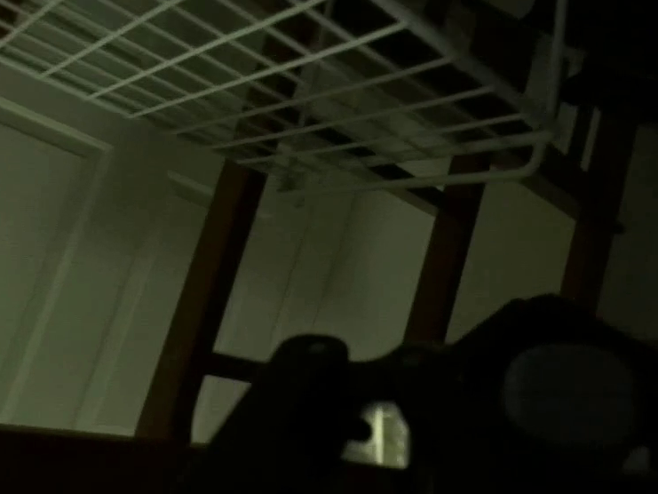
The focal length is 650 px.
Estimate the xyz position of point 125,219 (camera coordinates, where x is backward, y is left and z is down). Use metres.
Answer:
(-1.423, 0.419, -0.058)

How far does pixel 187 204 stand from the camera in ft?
4.894

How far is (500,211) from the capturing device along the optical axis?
115.0 cm

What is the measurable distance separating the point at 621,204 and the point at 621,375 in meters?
1.176

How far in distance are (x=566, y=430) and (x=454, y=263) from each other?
89.1cm

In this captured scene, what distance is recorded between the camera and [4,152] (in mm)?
1289

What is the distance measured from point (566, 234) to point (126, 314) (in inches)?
36.60

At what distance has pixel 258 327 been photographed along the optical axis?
1.596 metres

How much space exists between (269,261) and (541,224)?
0.682 m

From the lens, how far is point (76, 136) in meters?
1.348

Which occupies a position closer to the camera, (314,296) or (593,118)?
(593,118)

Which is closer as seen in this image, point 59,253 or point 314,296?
point 59,253

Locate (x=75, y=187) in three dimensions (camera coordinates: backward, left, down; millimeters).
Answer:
(-1363, 497, -119)

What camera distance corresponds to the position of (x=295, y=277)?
162.7 centimetres

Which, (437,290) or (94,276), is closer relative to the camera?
(437,290)

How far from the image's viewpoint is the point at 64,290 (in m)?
1.380

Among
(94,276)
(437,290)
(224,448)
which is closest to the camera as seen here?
(224,448)

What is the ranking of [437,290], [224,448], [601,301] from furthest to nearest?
[601,301]
[437,290]
[224,448]

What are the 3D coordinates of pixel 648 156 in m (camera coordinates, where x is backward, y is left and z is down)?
(-1.148, -0.591, -0.168)

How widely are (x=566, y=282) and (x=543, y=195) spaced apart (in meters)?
0.167

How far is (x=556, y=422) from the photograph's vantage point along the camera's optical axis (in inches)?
3.67

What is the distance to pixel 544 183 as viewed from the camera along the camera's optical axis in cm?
107.6

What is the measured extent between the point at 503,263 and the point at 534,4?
1.809 feet
